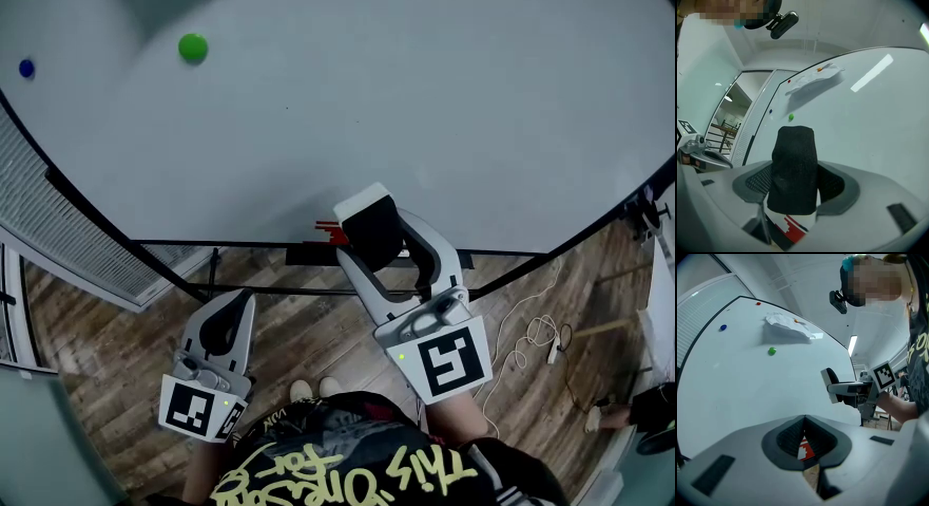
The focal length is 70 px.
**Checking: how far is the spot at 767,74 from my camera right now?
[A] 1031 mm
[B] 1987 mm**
[A]

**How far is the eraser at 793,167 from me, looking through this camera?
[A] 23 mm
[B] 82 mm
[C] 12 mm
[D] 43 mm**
[B]

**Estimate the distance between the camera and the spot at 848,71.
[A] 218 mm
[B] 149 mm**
[A]

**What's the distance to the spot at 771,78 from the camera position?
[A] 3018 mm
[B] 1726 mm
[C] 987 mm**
[C]

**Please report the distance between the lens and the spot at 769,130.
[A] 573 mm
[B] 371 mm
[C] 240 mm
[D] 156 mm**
[B]

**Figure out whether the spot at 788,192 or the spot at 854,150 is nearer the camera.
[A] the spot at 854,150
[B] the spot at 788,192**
[B]

